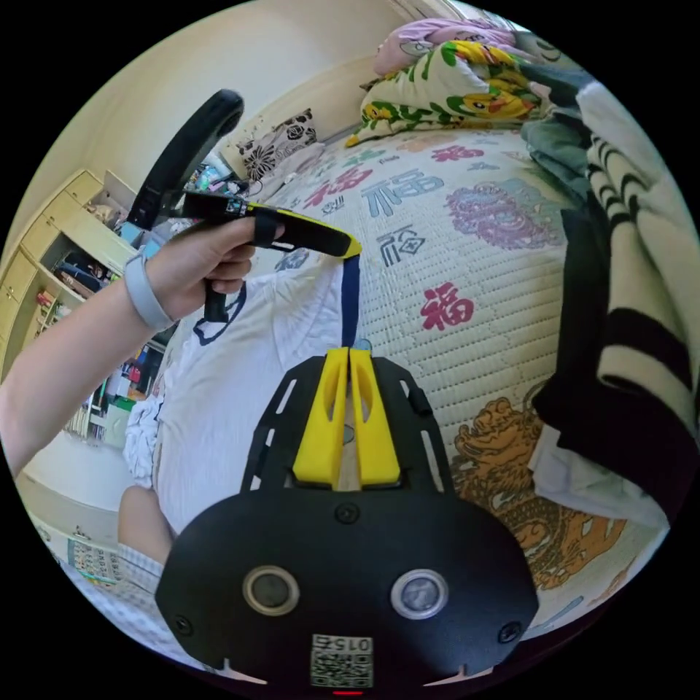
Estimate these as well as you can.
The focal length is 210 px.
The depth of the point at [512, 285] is 14.7 centimeters.
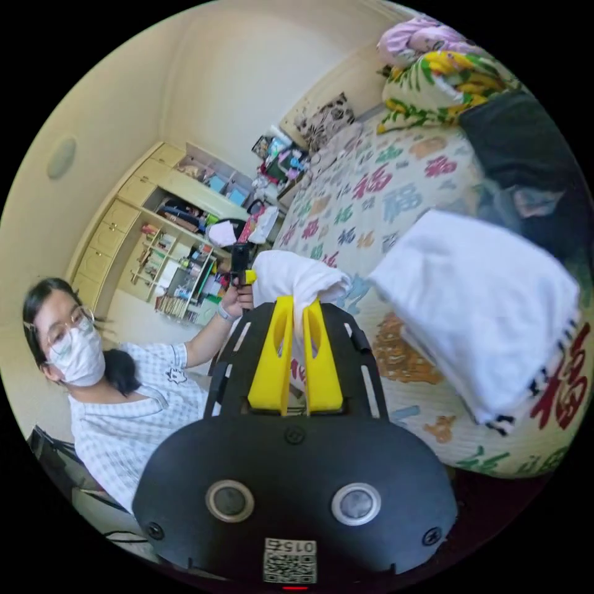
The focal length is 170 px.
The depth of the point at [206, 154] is 200.5 centimeters.
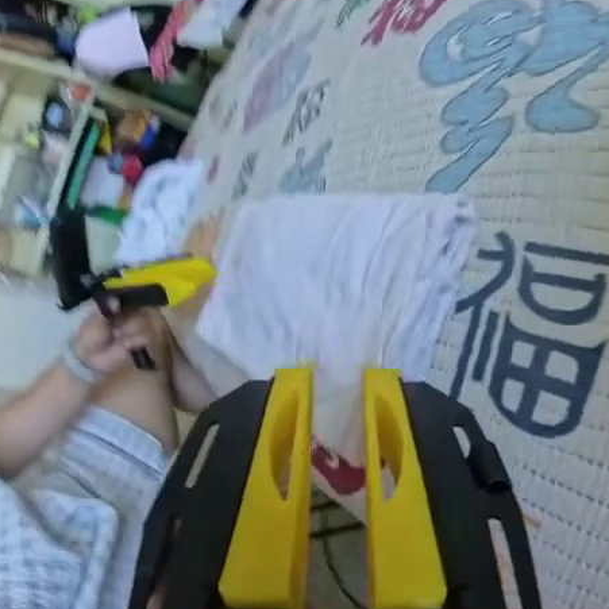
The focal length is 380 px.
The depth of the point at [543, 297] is 15.3 centimeters.
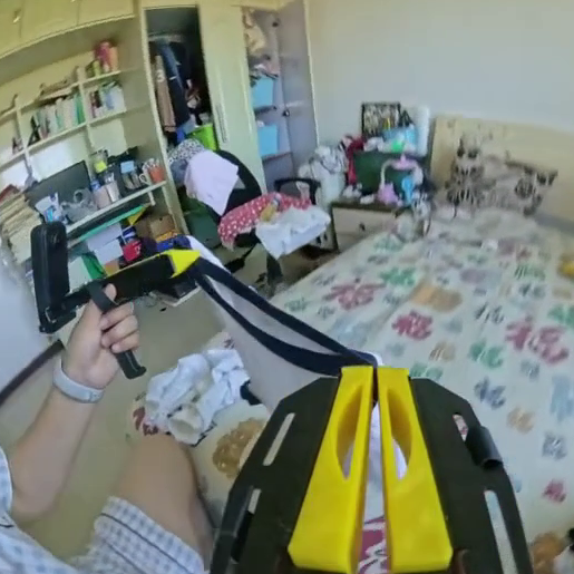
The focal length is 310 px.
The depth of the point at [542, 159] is 151.2 centimeters.
